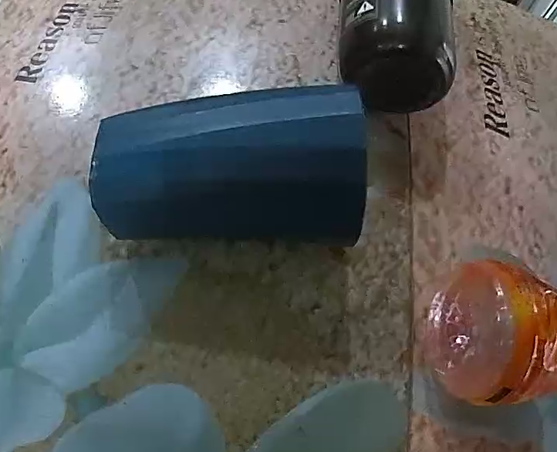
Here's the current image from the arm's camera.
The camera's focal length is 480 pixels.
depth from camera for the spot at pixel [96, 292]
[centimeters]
21.9 cm

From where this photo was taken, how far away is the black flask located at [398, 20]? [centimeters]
23.7 cm

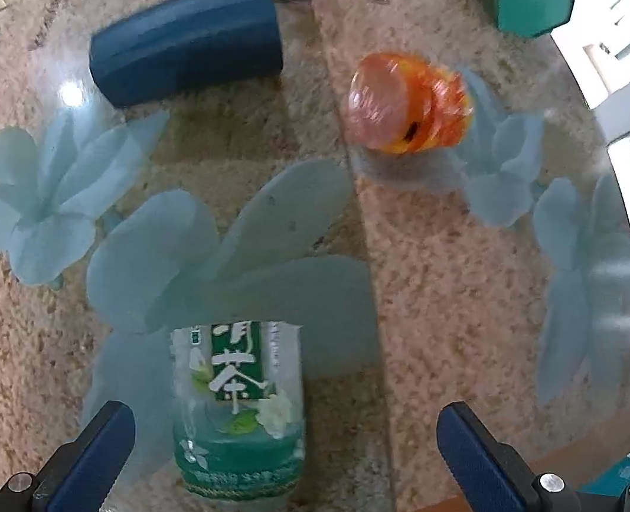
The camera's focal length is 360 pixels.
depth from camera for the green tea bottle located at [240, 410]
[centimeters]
13.1 cm

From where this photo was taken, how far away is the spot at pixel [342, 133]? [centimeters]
23.4 cm

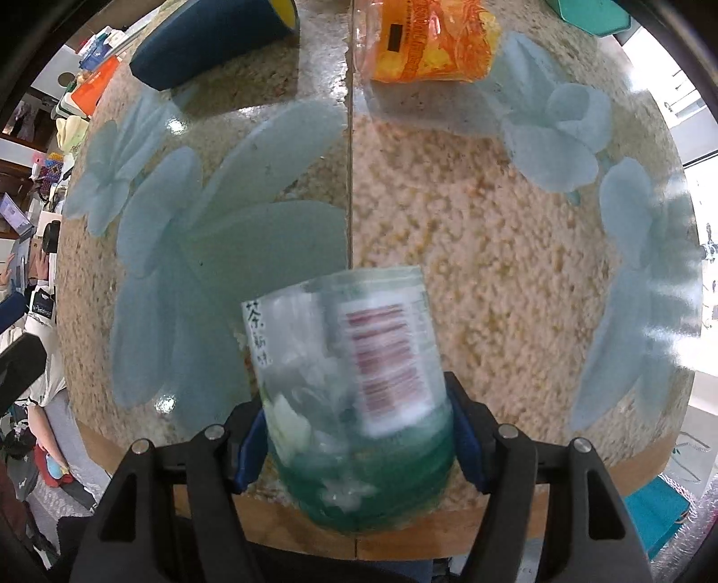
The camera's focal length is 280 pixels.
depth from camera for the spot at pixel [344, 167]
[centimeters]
11.9 cm

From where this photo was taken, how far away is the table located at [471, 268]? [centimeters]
11.7 cm

